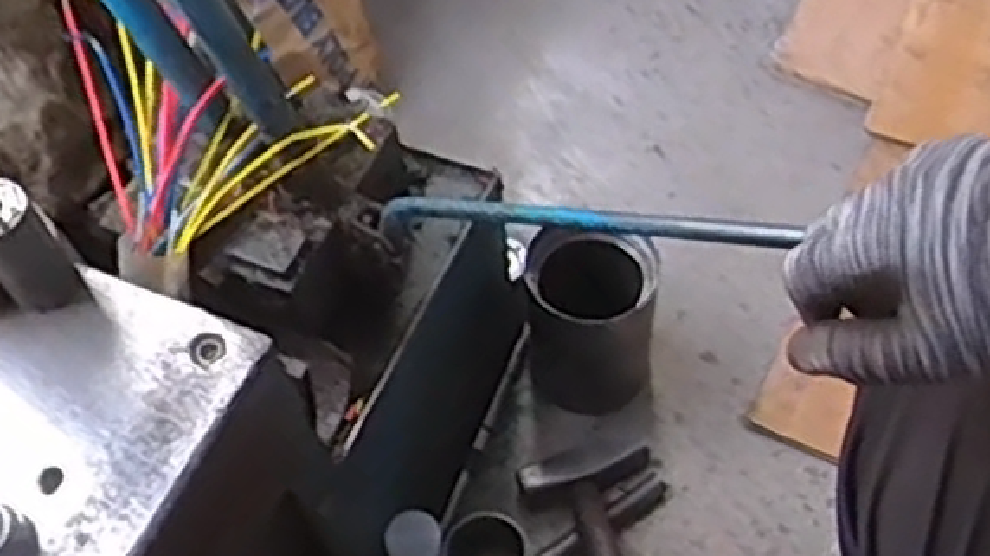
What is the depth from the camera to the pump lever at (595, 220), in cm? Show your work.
Edges: (381, 209), (803, 236)
Real span across the view ≈ 24.3 cm
Span in pixels = √((803 − 381)² + (236 − 209)²) = 423 px
Focal length ≈ 1100 px
Distance from the camera = focal length × real span / span in pixels = 1100 × 24.3 / 423 = 63.2 cm
